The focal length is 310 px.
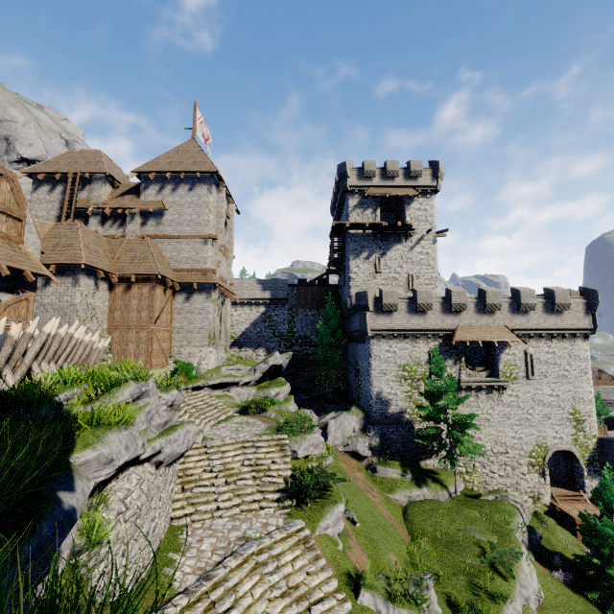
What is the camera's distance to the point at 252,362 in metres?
38.3

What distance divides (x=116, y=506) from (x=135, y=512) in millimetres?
879

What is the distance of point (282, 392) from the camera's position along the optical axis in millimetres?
27672

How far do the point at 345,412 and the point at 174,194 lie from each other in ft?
76.9

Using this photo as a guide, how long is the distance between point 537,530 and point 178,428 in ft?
90.2

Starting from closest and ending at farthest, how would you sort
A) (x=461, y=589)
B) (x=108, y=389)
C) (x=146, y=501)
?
(x=146, y=501), (x=108, y=389), (x=461, y=589)

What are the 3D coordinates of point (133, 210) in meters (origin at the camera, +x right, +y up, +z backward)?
(-13.93, 7.76, -24.70)

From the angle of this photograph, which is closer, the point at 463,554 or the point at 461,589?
the point at 461,589

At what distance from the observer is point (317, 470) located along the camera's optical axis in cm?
1364

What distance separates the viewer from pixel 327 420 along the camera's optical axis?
28.1 meters

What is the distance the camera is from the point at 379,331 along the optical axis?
2692 cm

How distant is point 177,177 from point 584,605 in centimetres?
3843

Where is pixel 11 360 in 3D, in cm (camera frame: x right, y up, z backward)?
(-799, -144, -831)

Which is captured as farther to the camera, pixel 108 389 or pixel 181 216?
pixel 181 216

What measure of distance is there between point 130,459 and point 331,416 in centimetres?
2175

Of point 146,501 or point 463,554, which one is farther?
point 463,554

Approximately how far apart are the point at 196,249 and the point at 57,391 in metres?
17.5

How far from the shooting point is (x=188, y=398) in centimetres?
1953

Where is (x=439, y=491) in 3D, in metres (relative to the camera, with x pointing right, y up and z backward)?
(9.67, -13.44, -22.34)

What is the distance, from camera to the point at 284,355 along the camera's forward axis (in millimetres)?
30781

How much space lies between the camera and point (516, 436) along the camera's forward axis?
26.3 m

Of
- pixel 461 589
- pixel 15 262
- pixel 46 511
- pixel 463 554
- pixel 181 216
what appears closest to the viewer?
pixel 46 511

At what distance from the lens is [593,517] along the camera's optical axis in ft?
60.2
